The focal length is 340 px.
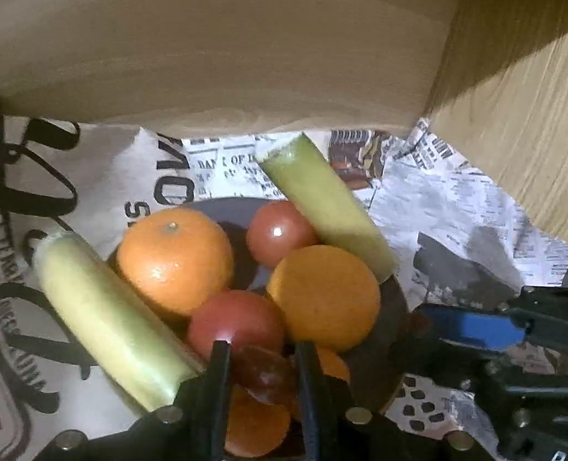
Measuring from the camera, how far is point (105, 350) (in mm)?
123

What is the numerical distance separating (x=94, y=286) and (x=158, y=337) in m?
0.039

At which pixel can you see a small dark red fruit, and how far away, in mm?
[264,376], 103 mm

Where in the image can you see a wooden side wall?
(539, 104)

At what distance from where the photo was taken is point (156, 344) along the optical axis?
0.127m

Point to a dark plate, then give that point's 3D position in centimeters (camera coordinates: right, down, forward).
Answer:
(395, 297), at (7.5, 4.3, 21.3)

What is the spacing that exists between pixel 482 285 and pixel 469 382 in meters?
0.196

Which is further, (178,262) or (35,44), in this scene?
(35,44)

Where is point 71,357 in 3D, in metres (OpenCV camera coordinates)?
(-0.122, 0.070, 0.154)

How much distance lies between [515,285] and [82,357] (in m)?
0.373

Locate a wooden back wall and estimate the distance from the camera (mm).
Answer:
(212, 49), 266 mm

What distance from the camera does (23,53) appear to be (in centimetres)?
18.0

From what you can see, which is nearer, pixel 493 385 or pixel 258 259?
pixel 493 385

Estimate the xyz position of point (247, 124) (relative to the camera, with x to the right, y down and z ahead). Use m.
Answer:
(-0.037, -0.110, 0.334)

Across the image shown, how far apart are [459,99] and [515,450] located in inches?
16.35

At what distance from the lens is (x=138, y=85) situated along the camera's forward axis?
25.5cm

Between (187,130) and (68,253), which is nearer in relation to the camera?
(68,253)

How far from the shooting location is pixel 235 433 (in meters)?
0.116

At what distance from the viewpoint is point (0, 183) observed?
5.82 inches

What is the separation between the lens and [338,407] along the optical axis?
0.080 m

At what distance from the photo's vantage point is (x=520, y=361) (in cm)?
19.8
